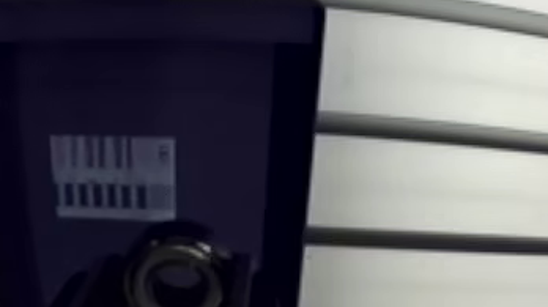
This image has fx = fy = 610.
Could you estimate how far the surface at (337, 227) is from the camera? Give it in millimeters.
about 259 millimeters
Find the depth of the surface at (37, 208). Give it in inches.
about 9.3 inches
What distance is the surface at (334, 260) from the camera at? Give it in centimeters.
about 25.8 centimeters
